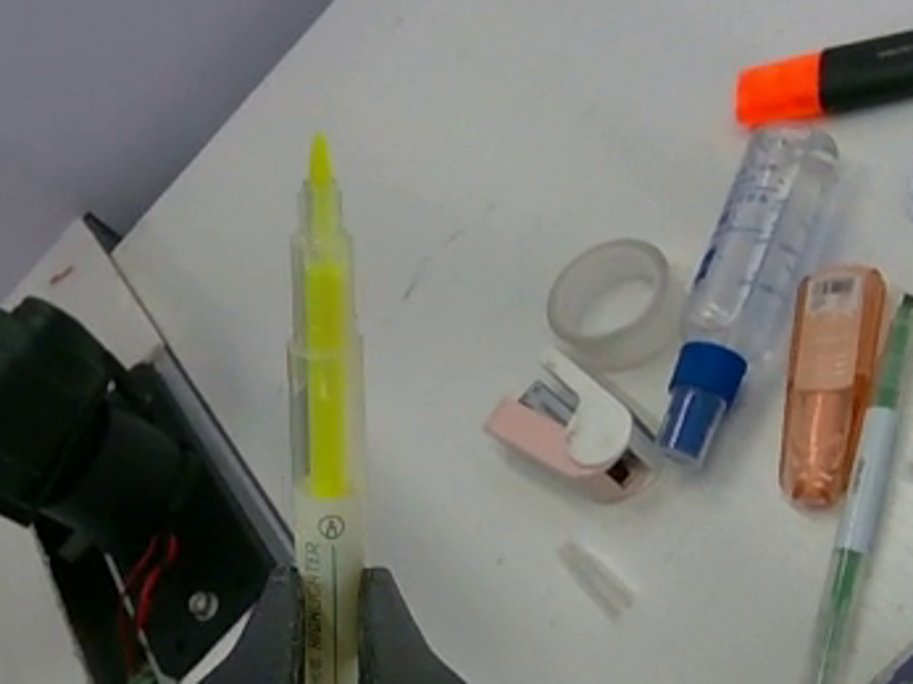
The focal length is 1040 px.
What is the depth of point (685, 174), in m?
0.423
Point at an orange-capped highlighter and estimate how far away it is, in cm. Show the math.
Pixel: (893, 59)
Opposite edges: (887, 35), (901, 101)
Apparent size = √((901 - 887)² + (101 - 35)²) = 67 px
Physical size ≈ 2.5 cm
Depth = focal length × physical size / apparent size = 1040 × 2.5 / 67 = 38.8 cm
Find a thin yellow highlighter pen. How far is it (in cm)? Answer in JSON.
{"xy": [324, 395], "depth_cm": 13.0}
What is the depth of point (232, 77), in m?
0.724
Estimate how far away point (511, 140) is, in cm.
50.0
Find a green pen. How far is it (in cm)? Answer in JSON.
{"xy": [859, 509], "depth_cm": 31.1}
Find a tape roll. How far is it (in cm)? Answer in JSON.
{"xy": [616, 298], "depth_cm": 41.2}
